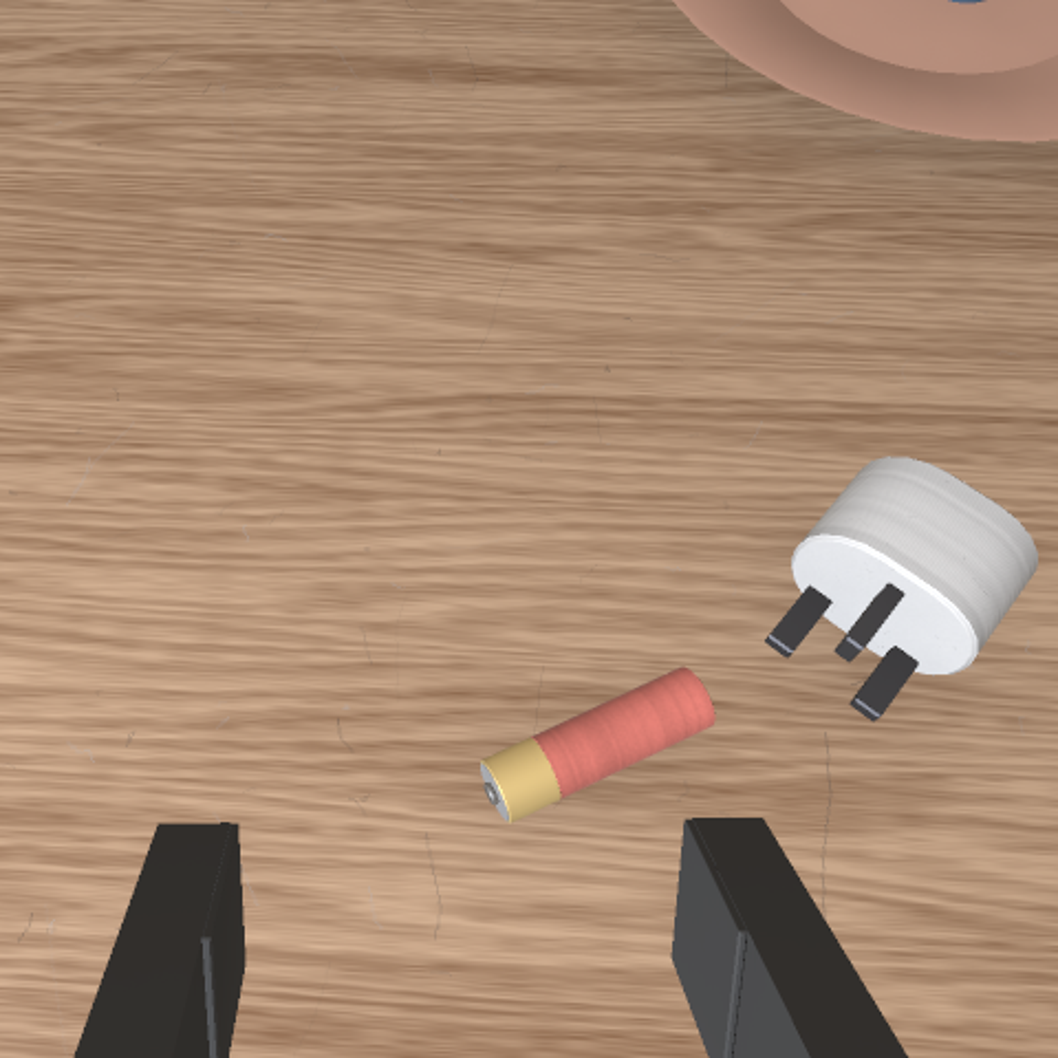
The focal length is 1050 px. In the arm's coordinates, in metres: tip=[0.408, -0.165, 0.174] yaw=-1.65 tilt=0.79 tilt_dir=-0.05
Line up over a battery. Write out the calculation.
Battery: pixel (596, 743)
Spot straight below the gripper: (449, 951)
Offset right in the picture ≈ 0.032 m
Offset up in the picture ≈ 0.039 m
Picture right, in the arm's axes = (cos(yaw), sin(yaw)) = (cos(-1.65), sin(-1.65)) = (-0.079, -0.997)
Picture up, in the arm's axes = (-sin(yaw), cos(yaw)) = (0.997, -0.079)
Move = offset right * picture right + offset up * picture up = 0.032 * (-0.079, -0.997) + 0.039 * (0.997, -0.079) = (0.036, -0.035) m
New position = tip + move = (0.408, -0.165) + (0.036, -0.035) = (0.444, -0.200) m
Length of the move = sqrt(0.036^2 + (-0.035)^2) = 0.050 m
Lined up to begin with (within 0.02 m)? 0.050 >= 0.02, so no
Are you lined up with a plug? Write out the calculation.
Plug: pixel (909, 571)
Spot straight below the gripper: (449, 951)
Offset right in the picture ≈ 0.096 m
Offset up in the picture ≈ 0.068 m
Picture right, in the arm's axes = (cos(yaw), sin(yaw)) = (cos(-1.65), sin(-1.65)) = (-0.079, -0.997)
Picture up, in the arm's axes = (-sin(yaw), cos(yaw)) = (0.997, -0.079)
Move = offset right * picture right + offset up * picture up = 0.096 * (-0.079, -0.997) + 0.068 * (0.997, -0.079) = (0.060, -0.101) m
New position = tip + move = (0.408, -0.165) + (0.060, -0.101) = (0.468, -0.266) m
Length of the move = sqrt(0.060^2 + (-0.101)^2) = 0.117 m
Lined up (within 0.02 m)? 0.117 >= 0.02, so no
